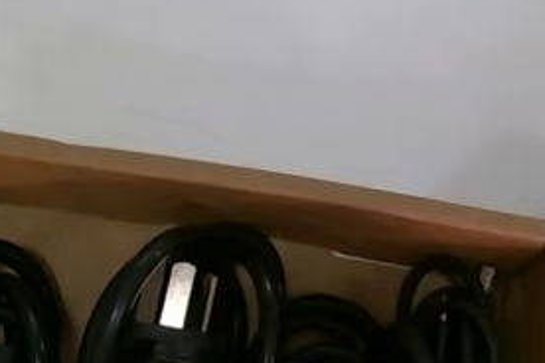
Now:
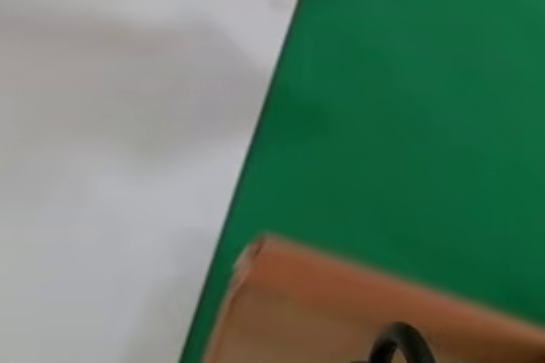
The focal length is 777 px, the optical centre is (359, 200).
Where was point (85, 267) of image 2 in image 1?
out of view
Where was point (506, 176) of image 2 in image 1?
out of view
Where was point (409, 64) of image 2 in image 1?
out of view
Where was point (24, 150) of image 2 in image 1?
out of view
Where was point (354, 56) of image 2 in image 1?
out of view
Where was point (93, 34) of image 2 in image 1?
out of view
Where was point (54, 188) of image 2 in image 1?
out of view
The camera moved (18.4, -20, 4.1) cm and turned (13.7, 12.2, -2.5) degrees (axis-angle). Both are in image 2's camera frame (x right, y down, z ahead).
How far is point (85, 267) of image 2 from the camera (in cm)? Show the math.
Match in image 1: out of view, so can't triangulate
Depth: about 39.0 cm
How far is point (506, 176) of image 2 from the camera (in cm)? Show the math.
Match in image 1: out of view, so can't triangulate
Depth: about 52.4 cm
